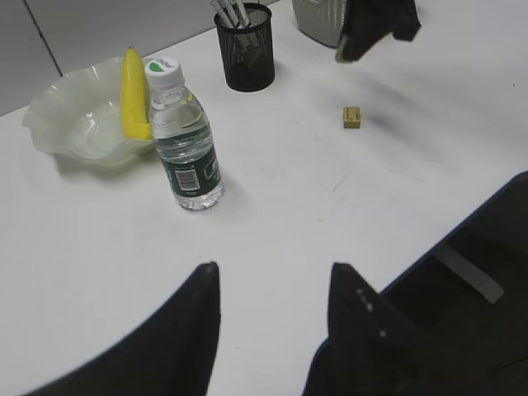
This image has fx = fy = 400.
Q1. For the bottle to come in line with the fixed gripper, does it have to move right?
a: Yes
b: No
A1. a

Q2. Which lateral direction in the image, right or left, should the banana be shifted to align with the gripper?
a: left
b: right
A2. b

